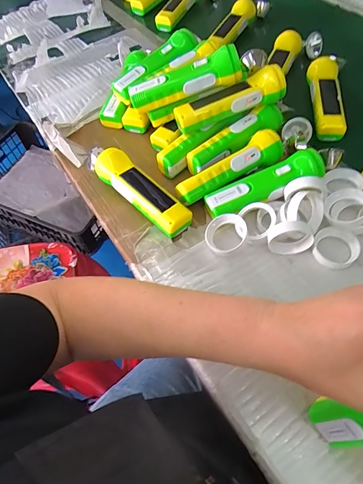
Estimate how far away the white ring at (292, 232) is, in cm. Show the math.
Endpoints: (267, 238), (314, 238)
Physical span ≈ 5.6 cm
Span in pixels = 314 − 267 = 47 px
Focal length ≈ 340 px
Distance = focal length × physical span / span in pixels = 340 × 5.6 / 47 = 40.5 cm
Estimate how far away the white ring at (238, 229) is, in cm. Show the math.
Endpoints: (204, 234), (247, 234)
Physical span ≈ 5.4 cm
Span in pixels = 247 − 204 = 43 px
Distance = focal length × physical span / span in pixels = 340 × 5.4 / 43 = 42.7 cm
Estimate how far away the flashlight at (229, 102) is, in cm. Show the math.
Endpoints: (178, 127), (285, 77)
Physical span ≈ 16.5 cm
Span in pixels = √((285 − 178)² + (127 − 77)²) = 118 px
Distance = focal length × physical span / span in pixels = 340 × 16.5 / 118 = 47.5 cm
